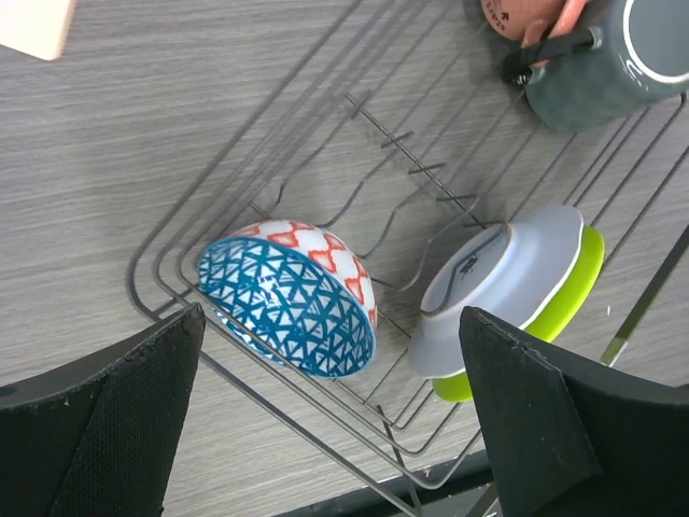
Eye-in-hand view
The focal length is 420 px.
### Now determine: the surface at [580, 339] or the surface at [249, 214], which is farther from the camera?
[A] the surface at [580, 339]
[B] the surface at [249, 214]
A

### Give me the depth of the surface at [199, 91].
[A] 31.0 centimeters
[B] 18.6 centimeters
A

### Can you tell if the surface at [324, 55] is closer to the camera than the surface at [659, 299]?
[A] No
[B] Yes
B

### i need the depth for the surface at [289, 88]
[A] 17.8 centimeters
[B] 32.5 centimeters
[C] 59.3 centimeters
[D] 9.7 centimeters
B

